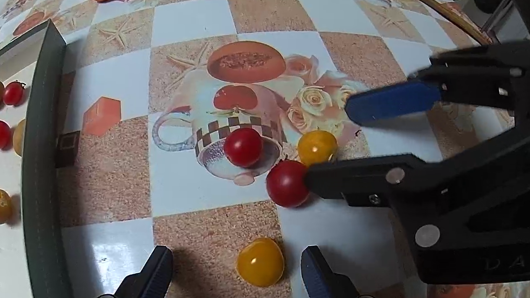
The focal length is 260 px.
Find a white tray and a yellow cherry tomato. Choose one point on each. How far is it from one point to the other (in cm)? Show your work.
White tray: at (43, 165), depth ≈ 12.4 cm
Yellow cherry tomato: at (260, 261), depth ≈ 10.9 cm
Offset across the image ≈ 13.5 cm
Depth offset = 12.4 − 10.9 = 1.5 cm
Straight-line distance = √(offset across the image² + depth offset²) = √(13.5² + 1.5²) = 13.6 cm
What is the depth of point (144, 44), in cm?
17.2
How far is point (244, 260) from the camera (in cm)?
11.1
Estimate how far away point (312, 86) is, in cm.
15.8
